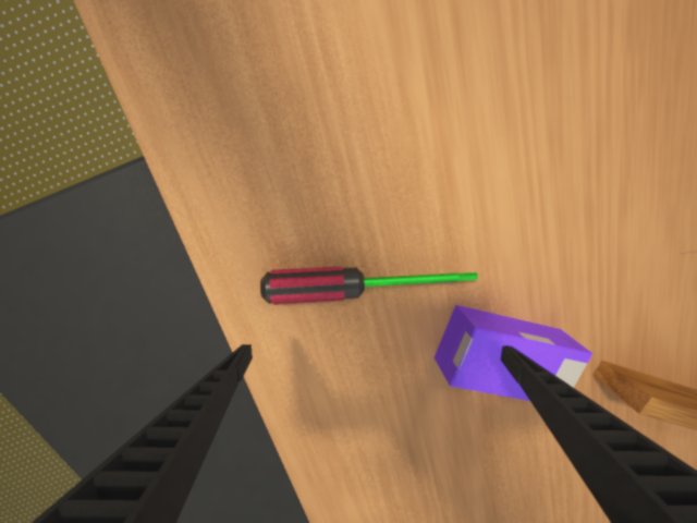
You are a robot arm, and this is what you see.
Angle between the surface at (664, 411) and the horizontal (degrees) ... 0
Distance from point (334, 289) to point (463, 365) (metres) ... 0.074
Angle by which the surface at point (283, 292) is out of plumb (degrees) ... 82
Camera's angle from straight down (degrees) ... 20
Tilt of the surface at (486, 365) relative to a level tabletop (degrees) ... 0
